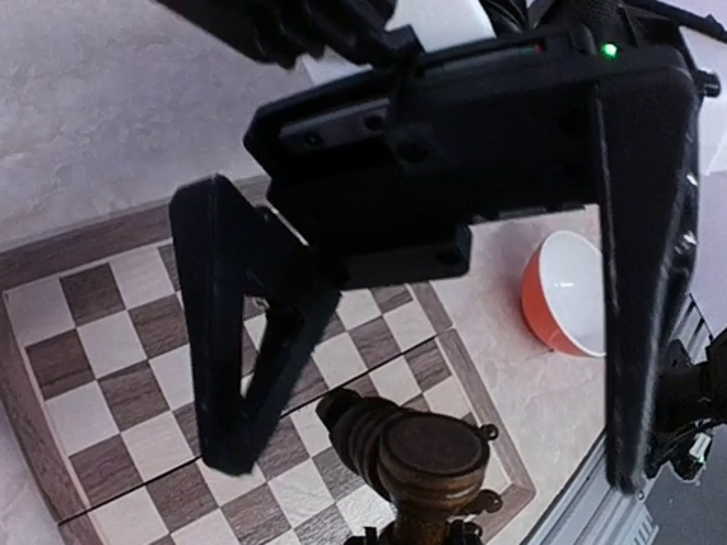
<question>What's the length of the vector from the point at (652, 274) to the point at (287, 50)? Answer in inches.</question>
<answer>It comes to 3.4 inches.</answer>
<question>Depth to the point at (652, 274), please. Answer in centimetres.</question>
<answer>Roughly 8.5 centimetres.</answer>
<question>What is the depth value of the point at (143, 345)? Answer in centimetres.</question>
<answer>About 27.1 centimetres from the camera.</answer>
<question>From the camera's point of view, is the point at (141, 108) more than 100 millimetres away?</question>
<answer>Yes</answer>
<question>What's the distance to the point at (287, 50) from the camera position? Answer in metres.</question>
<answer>Maybe 0.110 metres.</answer>
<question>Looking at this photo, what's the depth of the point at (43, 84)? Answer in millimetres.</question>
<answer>Around 321 millimetres.</answer>
